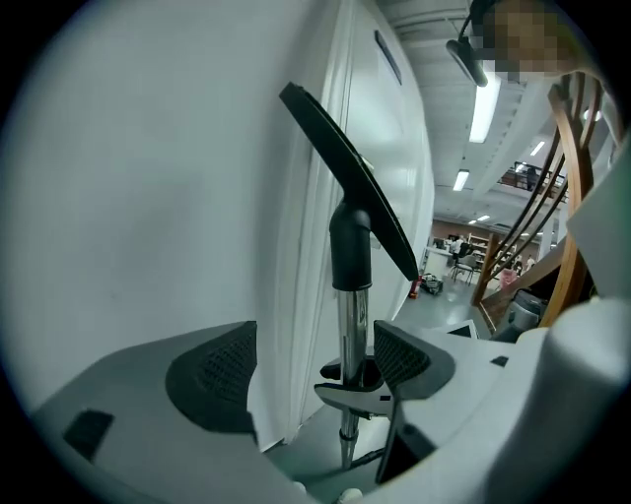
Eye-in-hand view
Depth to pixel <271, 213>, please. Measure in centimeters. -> Pixel <271, 213> appears at a camera distance of 16.3 cm.
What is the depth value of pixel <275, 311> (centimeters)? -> Pixel <275, 311> lies at roughly 19.8 cm from the camera.
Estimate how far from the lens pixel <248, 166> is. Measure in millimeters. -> In camera coordinates, pixel <248, 166> has a depth of 130 mm.
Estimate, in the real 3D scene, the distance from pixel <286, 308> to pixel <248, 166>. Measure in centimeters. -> A straight line from pixel <286, 308> to pixel <248, 166> would be 18.8 cm long.
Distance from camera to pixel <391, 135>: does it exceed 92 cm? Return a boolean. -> False
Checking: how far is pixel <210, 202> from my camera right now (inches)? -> Pixel <210, 202> appears at a camera distance of 4.5 in.
